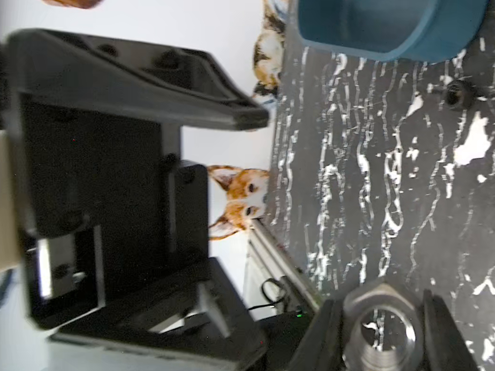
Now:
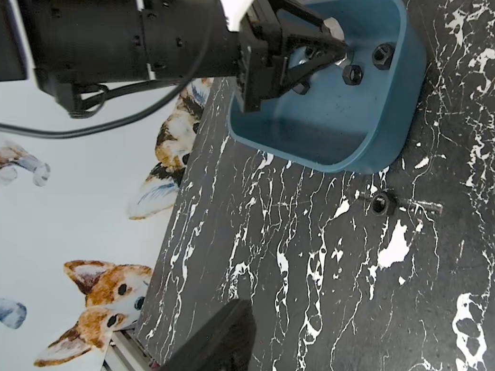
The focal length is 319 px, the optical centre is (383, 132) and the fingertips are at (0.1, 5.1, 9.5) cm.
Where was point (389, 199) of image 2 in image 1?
[466, 89]
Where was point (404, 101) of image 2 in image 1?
out of view
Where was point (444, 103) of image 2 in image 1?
out of view
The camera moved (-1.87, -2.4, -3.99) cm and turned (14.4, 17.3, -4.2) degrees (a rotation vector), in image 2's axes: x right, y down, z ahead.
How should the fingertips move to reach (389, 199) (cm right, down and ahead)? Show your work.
Same point in image 1: (466, 89)
Lens distortion: small, but non-square pixels can throw off triangulation
Depth by eye ≈ 28.9 cm
Right of the camera ≈ 0.6 cm
Down from the camera ≈ 5.7 cm
From the fingertips = (right, down, depth) - fingertips = (0.6, 5.7, 28.9) - (0.1, 5.1, 9.5) = (0.5, 0.6, 19.4) cm
Would the fingertips close on that exact spot? no
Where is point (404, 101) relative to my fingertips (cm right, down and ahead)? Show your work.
Same point in image 1: out of view, so can't triangulate
Depth by eye ≈ 28.0 cm
Right of the camera = (x - centre x) × depth / focal length = (404 - 383) × 28.0 / 319 = 1.8 cm
Down from the camera = (y - centre y) × depth / focal length = (101 - 132) × 28.0 / 319 = -2.7 cm
From the fingertips = (right, down, depth) - fingertips = (1.8, -2.7, 28.0) - (0.1, 5.1, 9.5) = (1.7, -7.8, 18.5) cm
Would the fingertips close on that exact spot? no
